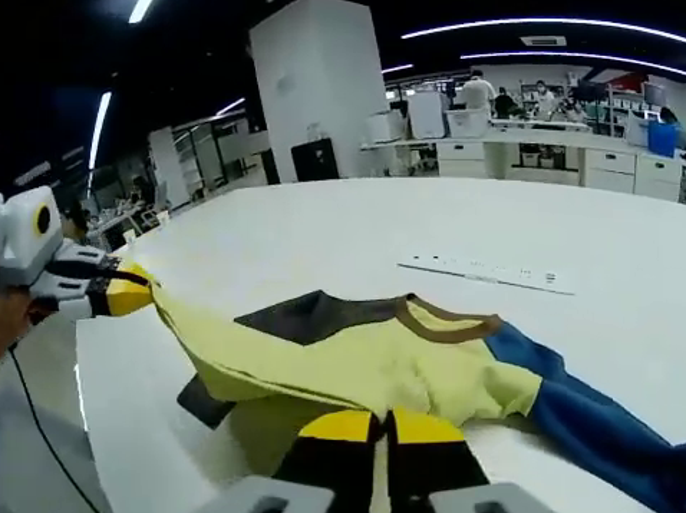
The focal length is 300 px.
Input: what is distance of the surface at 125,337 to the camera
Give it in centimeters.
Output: 49 cm
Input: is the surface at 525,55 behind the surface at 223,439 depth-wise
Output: yes
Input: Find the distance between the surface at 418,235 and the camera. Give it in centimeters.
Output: 61 cm
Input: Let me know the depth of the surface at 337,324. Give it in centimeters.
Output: 40 cm
